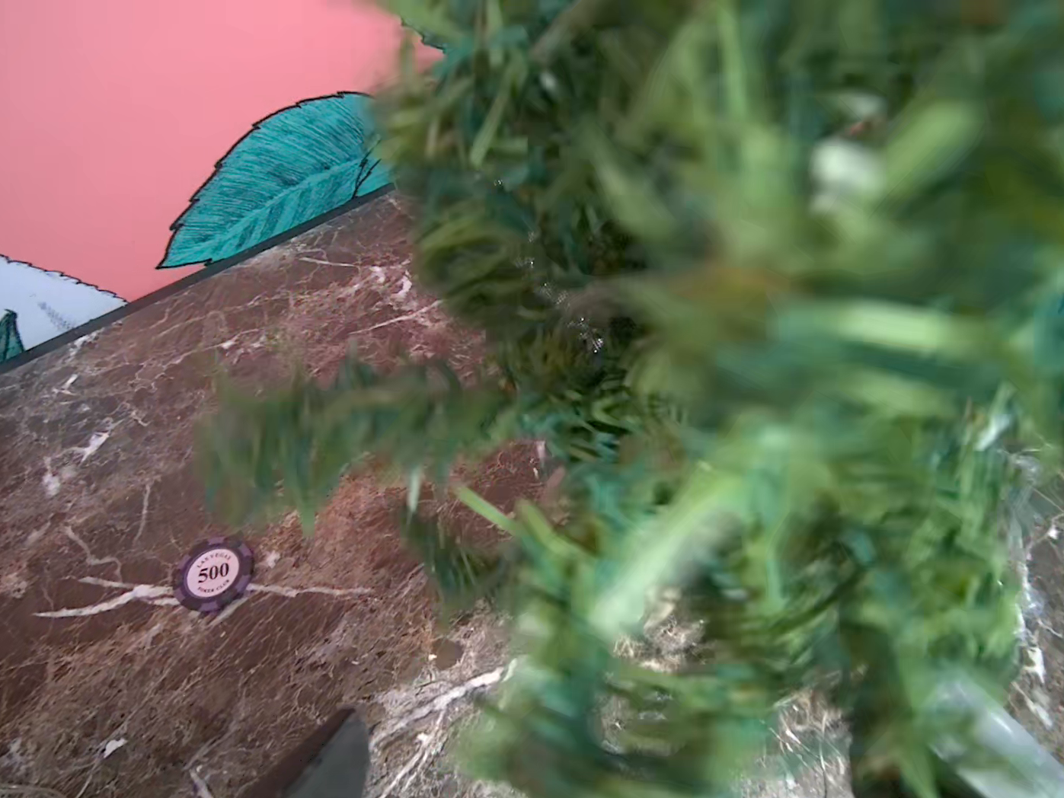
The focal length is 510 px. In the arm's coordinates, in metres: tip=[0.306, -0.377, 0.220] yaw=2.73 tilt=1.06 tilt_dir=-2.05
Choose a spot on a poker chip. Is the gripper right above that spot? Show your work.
Poker chip: pixel (215, 569)
Where the gripper would land: (561, 780)
Error right in the picture ~ -0.201 m
Error up in the picture ~ 0.096 m
Picture right, in the arm's axes = (cos(yaw), sin(yaw)) = (cos(2.73), sin(2.73)) = (-0.916, 0.400)
Picture up, in the arm's axes = (-sin(yaw), cos(yaw)) = (-0.400, -0.916)
Move = error right * picture right + error up * picture up = -0.201 * (-0.916, 0.400) + 0.096 * (-0.400, -0.916) = (0.146, -0.168) m
New position = tip + move = (0.306, -0.377) + (0.146, -0.168) = (0.452, -0.545) m
Length of the move = sqrt(0.146**2 + (-0.168)**2) = 0.223 m
Lined up (within 0.02 m)? 0.223 >= 0.02, so no
